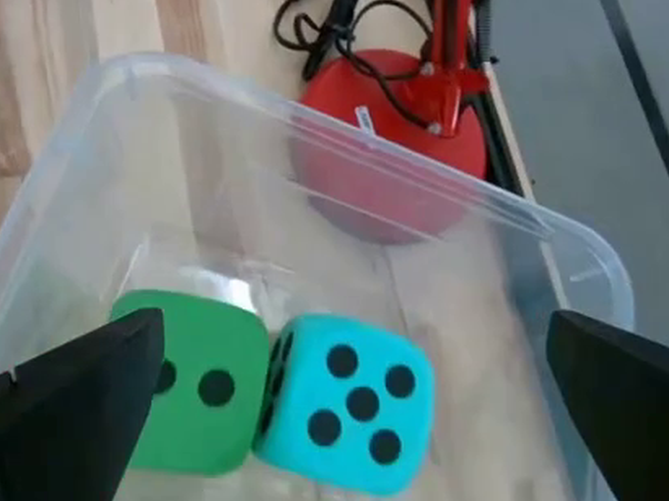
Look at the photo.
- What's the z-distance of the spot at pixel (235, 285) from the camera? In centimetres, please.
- Estimated at 34.1 cm.
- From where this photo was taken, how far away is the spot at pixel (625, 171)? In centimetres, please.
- Approximately 170.8 cm.
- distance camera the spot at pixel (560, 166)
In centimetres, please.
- Close to 162.4 cm.
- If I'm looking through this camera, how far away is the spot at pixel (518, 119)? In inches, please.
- Roughly 63.8 in.
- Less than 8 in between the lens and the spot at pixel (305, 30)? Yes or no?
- No
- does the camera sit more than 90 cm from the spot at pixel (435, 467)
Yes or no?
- No
